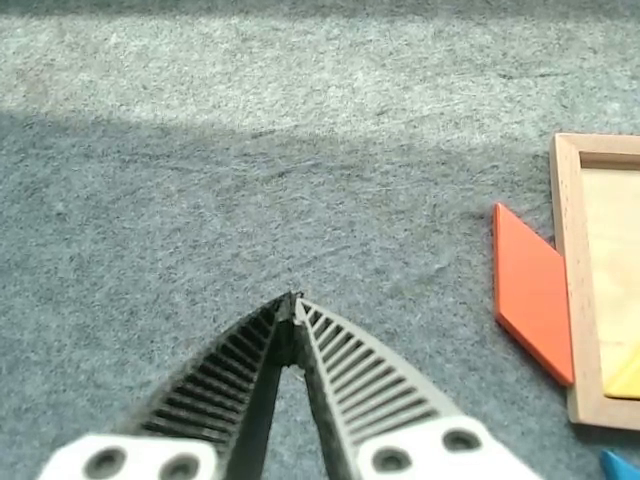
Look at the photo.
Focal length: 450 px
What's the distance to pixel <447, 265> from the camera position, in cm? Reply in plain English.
Relative to the camera, pixel <447, 265> sits at a depth of 19.0 centimeters.
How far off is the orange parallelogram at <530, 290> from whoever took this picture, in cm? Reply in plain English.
Along the camera's viewing axis, the orange parallelogram at <530, 290> is 17.4 centimeters out.
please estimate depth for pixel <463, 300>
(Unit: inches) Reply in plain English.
The range from the camera to pixel <463, 300> is 7.2 inches.
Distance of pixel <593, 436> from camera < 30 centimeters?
Yes.
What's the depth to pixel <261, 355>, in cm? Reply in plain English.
From the viewpoint of this photo, pixel <261, 355> is 10.1 centimeters away.
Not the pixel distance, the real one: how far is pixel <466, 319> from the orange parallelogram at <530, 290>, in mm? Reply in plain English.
Pixel <466, 319> and the orange parallelogram at <530, 290> are 26 millimeters apart.
